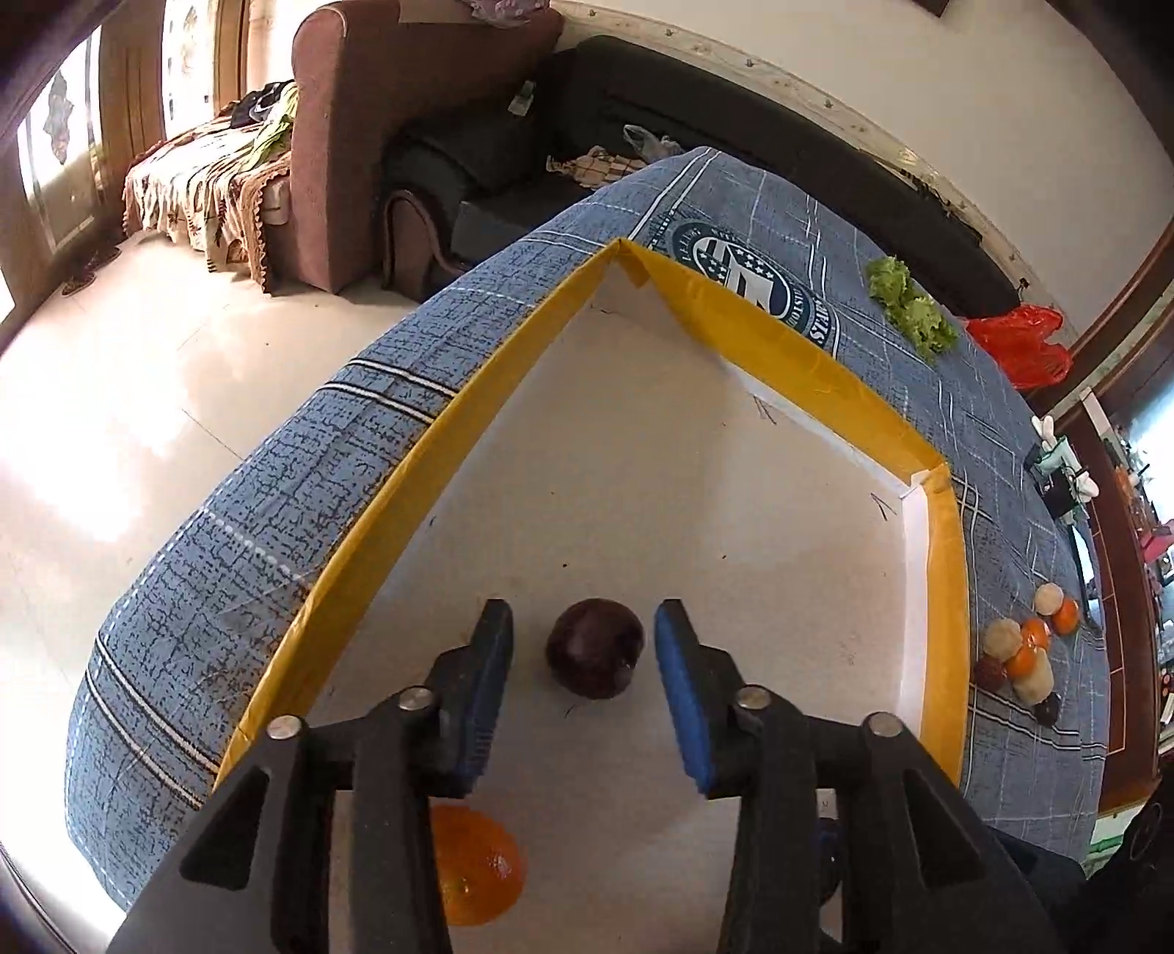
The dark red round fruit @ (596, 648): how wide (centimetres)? 2.7 centimetres.
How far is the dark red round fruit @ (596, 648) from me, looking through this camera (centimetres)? 12.1 centimetres.
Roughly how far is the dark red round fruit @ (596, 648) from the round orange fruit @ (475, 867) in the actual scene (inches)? 2.7 inches.
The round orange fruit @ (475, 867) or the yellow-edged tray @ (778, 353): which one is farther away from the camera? The yellow-edged tray.
